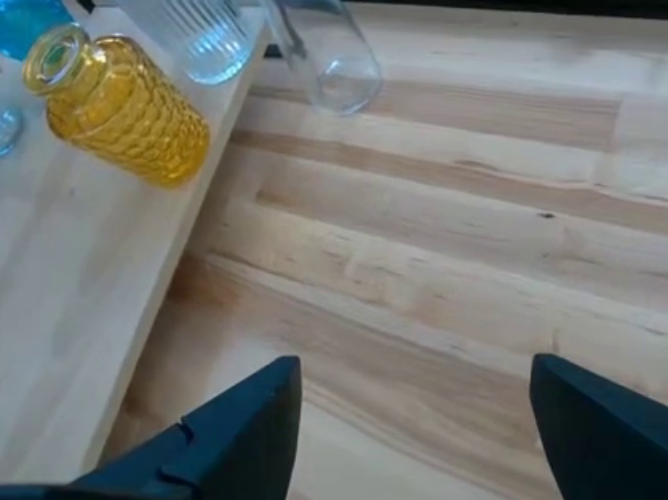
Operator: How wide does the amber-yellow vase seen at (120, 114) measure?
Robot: 0.068m
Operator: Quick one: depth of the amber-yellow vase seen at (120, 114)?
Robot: 0.295m
